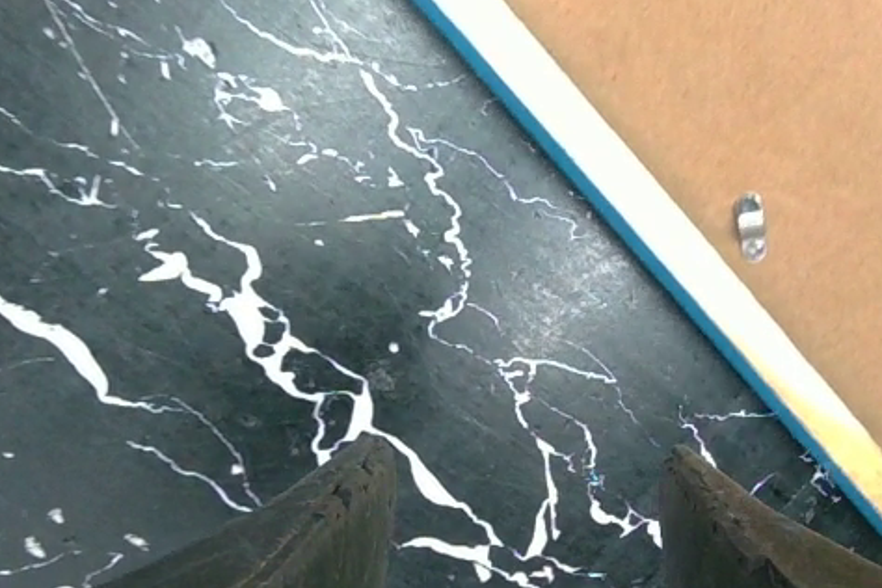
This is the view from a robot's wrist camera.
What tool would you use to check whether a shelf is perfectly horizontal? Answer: A spirit level
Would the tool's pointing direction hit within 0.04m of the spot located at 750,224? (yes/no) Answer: no
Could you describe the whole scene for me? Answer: Two dark gripper fingers reach in from the bottom over a black, marble-patterned surface with white veins. A white strip with a blue edge runs diagonally across the right side, and beyond it is a plain tan-brown area. A small silvery metal piece rests on that brown area.
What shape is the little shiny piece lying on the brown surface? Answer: It is a small, narrow piece with rounded ends and a raised bend in the middle.
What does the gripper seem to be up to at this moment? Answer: Hovering open, holding nothing
